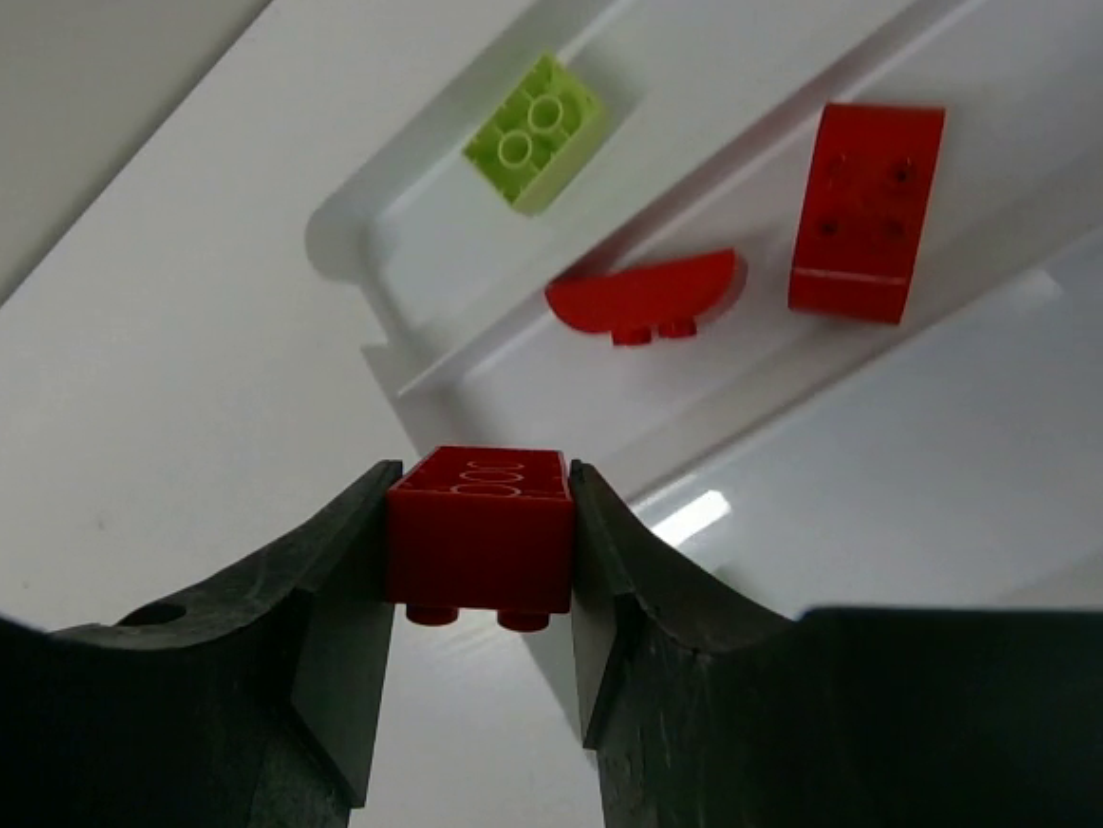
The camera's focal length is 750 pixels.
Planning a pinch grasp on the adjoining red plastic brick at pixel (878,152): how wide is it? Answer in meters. About 0.031 m.
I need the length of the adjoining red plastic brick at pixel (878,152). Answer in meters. My estimate is 0.059 m.
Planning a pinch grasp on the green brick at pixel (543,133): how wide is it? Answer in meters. I'd put it at 0.046 m.
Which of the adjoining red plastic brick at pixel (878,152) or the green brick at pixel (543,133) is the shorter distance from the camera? That's the adjoining red plastic brick.
